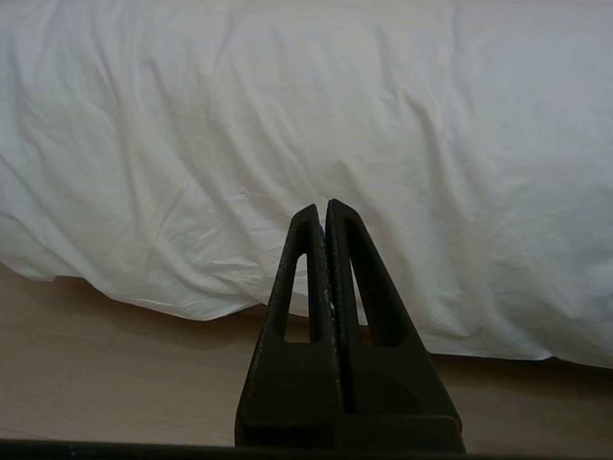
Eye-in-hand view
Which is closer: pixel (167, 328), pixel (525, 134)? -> Pixel (525, 134) is closest.
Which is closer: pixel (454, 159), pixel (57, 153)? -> Pixel (454, 159) is closest.
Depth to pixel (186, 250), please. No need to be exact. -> 59cm.
